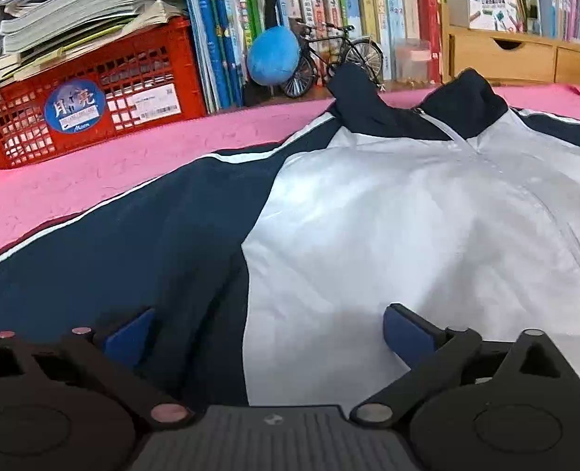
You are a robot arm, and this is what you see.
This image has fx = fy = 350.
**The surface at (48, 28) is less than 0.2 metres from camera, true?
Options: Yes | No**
No

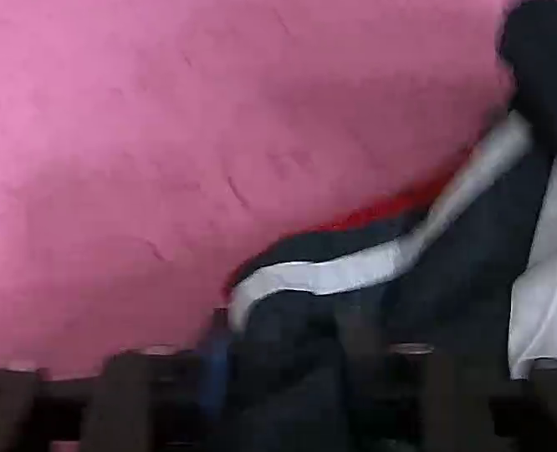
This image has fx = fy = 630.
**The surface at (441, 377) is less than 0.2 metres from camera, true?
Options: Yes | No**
Yes

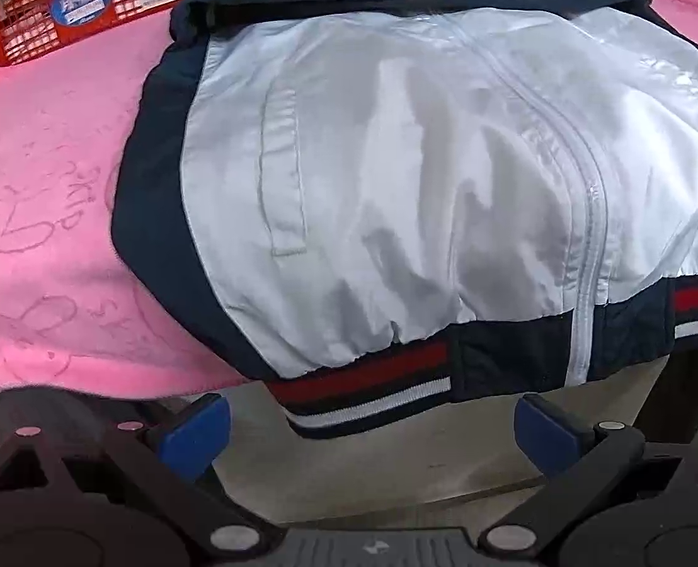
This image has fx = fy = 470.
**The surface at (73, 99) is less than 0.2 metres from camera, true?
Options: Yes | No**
No

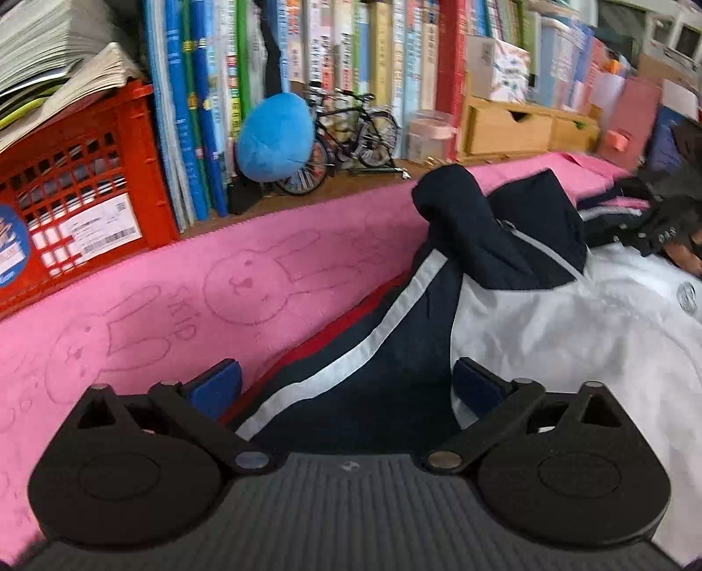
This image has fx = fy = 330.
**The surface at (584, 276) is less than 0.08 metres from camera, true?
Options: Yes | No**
No

